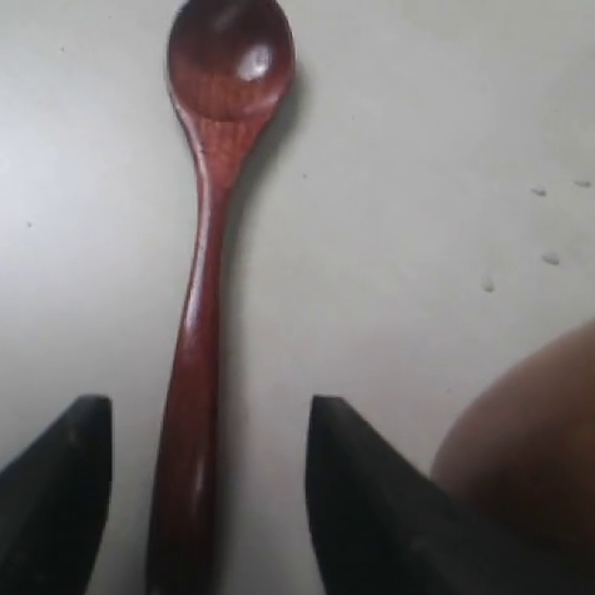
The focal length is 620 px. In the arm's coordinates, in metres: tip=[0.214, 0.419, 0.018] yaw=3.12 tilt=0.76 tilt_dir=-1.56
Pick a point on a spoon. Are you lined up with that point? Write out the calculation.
Spoon: pixel (231, 46)
Where the gripper would land if lowered straight down: (214, 452)
Gap right in the picture ≈ 0.004 m
Gap up in the picture ≈ 0.119 m
Picture right, in the arm's axes = (cos(yaw), sin(yaw)) = (cos(3.12), sin(3.12)) = (-1.000, 0.022)
Picture up, in the arm's axes = (-sin(yaw), cos(yaw)) = (-0.022, -1.000)
Move = gap right · picture right + gap up · picture up = 0.004 · (-1.000, 0.022) + 0.119 · (-0.022, -1.000) = (-0.007, -0.119) m
Target = tip + move = (0.214, 0.419) + (-0.007, -0.119) = (0.207, 0.300) m
Distance to move = √((-0.007)² + (-0.119)²) = 0.119 m
Lined up (within 0.02 m)? 0.119 ≥ 0.02, so no
